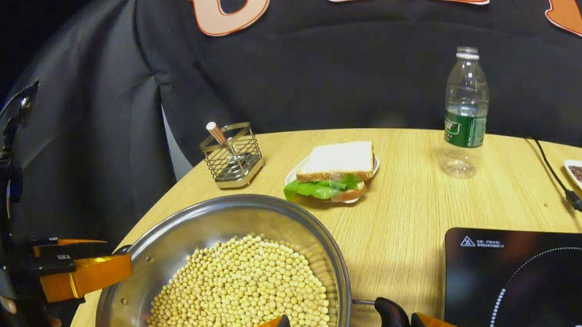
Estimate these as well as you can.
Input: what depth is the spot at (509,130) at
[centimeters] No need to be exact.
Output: approximately 43cm
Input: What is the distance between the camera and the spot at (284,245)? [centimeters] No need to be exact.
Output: approximately 25cm
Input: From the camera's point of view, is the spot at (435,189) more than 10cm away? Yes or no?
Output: yes
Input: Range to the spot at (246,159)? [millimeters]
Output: approximately 483mm
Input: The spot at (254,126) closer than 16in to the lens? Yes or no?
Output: no
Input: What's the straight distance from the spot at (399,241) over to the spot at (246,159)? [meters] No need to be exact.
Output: approximately 0.33m
